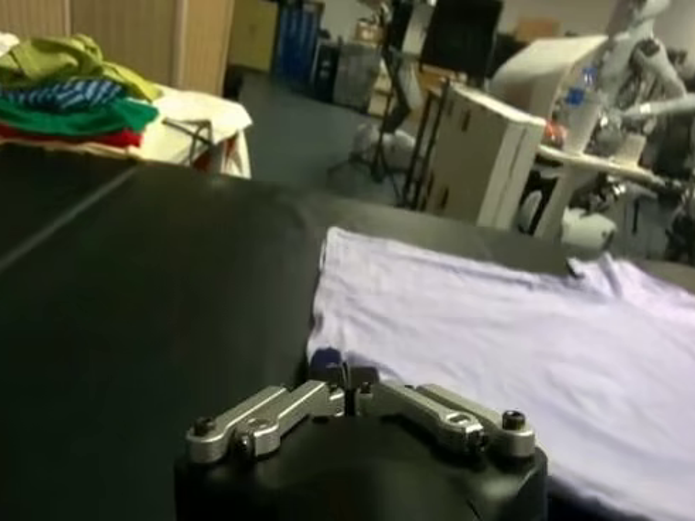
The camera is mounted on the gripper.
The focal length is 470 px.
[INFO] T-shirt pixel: x=538, y=326
